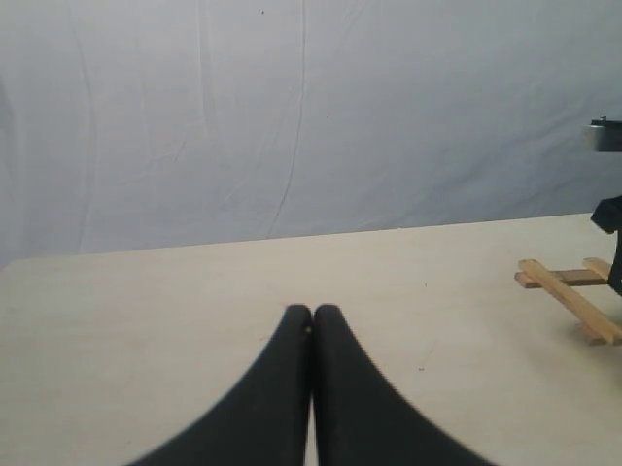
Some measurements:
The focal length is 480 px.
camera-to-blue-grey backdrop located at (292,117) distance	79 cm
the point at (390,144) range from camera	80 cm
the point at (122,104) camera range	78 cm
